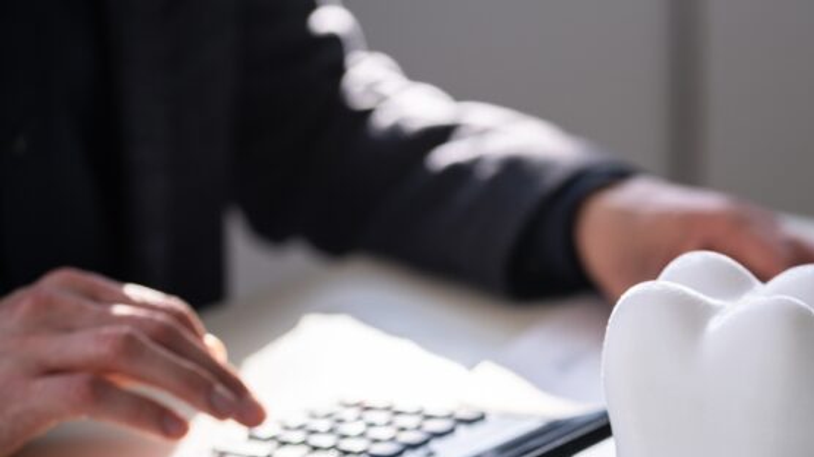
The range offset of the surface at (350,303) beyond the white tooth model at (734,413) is 46 cm.
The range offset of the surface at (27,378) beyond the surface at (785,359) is 22 cm.
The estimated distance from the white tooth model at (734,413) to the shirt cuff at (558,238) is 46 cm.
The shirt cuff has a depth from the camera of 130 cm.
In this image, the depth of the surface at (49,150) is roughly 137 cm.
